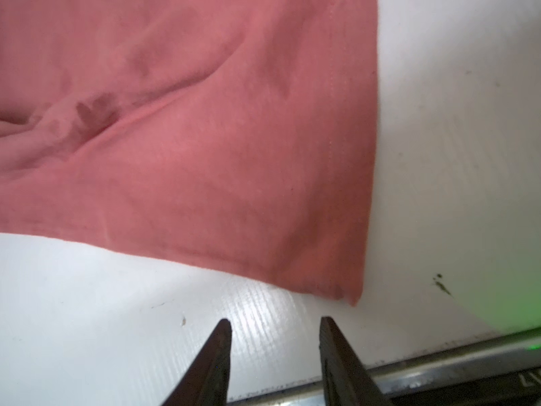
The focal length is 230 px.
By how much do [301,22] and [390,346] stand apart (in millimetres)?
161

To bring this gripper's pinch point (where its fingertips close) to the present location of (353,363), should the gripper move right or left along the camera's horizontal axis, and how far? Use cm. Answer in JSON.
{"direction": "right", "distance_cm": 2.2}

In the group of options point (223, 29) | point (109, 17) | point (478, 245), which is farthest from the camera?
point (109, 17)

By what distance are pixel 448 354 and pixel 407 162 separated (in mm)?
85

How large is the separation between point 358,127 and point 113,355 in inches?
7.98

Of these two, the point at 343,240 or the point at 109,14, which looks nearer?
the point at 343,240

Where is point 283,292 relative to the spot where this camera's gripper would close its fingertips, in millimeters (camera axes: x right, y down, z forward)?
(6, -3, 29)

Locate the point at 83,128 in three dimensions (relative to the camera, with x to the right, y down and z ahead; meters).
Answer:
(-0.126, -0.047, 0.155)

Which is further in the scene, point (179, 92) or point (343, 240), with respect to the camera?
point (179, 92)

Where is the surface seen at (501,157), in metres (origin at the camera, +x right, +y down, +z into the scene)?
(0.102, -0.019, 0.097)

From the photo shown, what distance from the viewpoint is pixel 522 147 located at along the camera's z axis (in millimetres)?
95

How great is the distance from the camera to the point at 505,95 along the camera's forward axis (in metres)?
0.096

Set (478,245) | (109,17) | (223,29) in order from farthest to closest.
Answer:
(109,17), (223,29), (478,245)

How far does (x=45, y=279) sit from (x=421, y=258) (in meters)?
0.246

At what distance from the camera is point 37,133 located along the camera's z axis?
0.536ft

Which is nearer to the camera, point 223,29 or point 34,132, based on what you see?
point 223,29

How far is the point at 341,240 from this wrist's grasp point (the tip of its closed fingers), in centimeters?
5.1

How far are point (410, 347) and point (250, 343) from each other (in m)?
0.082

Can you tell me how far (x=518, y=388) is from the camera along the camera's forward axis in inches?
3.57

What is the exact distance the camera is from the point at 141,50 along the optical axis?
0.469 feet

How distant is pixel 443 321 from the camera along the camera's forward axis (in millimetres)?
104

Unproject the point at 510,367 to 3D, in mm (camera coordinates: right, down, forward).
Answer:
(103, 66, 95)

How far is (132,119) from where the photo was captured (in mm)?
146

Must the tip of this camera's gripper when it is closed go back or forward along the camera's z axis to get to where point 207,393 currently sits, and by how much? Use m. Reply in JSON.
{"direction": "back", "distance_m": 0.026}

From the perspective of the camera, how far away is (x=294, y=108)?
0.394 feet

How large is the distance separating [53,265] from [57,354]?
0.060 meters

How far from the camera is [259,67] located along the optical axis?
124 millimetres
